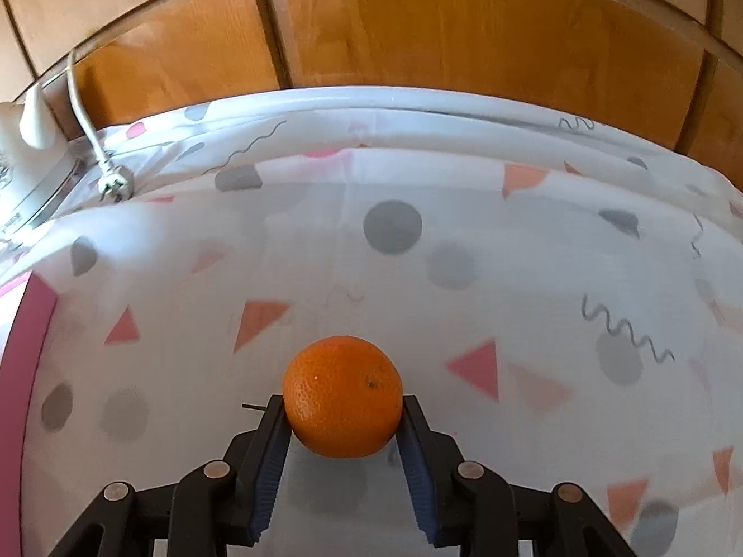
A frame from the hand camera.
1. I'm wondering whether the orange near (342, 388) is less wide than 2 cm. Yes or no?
no
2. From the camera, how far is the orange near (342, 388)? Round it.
0.10 m.
